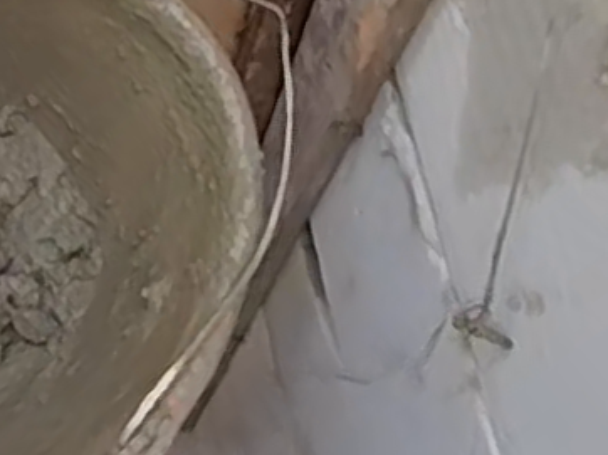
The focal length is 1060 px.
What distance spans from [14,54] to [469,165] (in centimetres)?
21.8

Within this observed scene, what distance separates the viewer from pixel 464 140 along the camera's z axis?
0.474 m

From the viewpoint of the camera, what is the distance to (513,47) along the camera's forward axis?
1.347 ft

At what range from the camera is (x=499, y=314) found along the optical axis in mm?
453

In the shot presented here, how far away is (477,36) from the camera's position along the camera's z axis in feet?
1.455

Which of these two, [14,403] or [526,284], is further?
[14,403]

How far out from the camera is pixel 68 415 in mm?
449

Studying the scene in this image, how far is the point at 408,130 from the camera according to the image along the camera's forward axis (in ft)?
1.724

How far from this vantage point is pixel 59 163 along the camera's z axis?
1.815 ft

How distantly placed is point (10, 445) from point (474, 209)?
222 millimetres

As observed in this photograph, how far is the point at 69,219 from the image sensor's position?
0.547 m

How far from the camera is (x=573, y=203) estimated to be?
39.6 cm

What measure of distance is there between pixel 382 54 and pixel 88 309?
0.192m

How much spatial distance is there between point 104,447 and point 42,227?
177 mm

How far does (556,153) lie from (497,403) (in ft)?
0.411

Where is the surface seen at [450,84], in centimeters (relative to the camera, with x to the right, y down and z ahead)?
(6.3, -6.3, 47.8)

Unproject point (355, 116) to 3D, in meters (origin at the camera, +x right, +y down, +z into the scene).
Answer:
(0.026, -0.059, 0.570)

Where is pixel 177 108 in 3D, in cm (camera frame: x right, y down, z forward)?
(-5.6, -5.3, 46.8)

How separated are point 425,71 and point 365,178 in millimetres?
106
